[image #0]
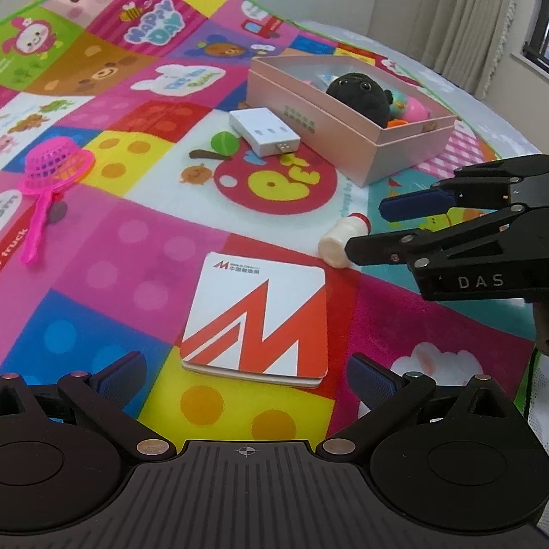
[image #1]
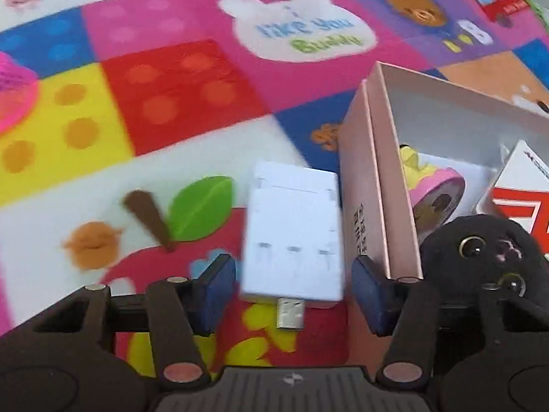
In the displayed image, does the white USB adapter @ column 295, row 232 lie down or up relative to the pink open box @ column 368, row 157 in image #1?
down

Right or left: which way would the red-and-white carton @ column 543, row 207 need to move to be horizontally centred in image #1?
left

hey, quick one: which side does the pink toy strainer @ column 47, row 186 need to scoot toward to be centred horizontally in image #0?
right

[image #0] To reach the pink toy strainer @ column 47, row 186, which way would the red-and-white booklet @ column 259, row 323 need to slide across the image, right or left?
left

